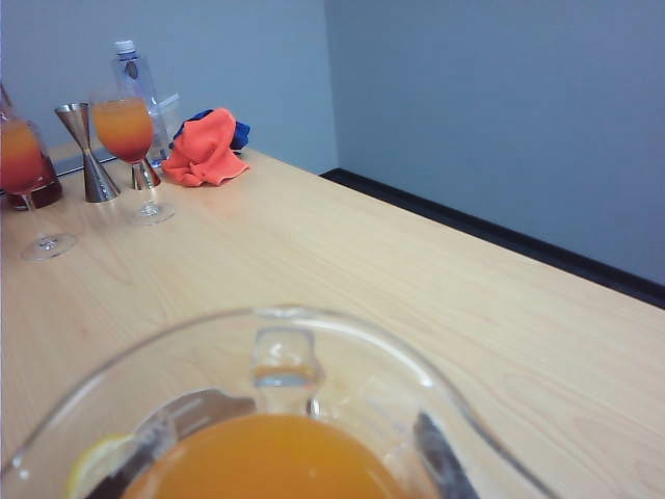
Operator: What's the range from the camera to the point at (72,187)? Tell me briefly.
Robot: 3 feet or so.
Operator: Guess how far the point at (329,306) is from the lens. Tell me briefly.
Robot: Close to 2 feet.
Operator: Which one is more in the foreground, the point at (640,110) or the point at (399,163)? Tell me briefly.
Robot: That would be the point at (640,110).
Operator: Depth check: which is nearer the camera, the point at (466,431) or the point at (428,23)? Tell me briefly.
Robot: The point at (466,431), I think.
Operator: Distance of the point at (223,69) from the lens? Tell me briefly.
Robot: Close to 7 feet.
